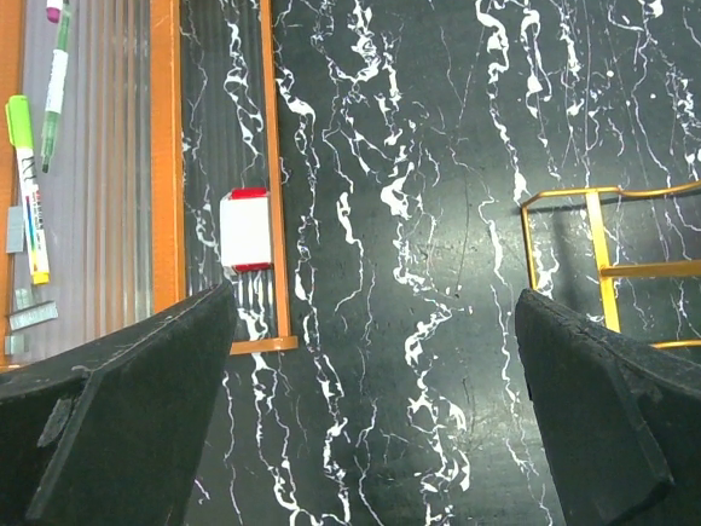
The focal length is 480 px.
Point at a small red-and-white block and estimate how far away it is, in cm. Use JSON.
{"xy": [245, 217], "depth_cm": 45.9}
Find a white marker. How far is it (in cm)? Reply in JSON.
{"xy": [54, 0], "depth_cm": 35.3}
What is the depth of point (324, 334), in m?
0.461
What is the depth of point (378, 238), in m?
0.472
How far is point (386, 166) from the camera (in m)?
0.483
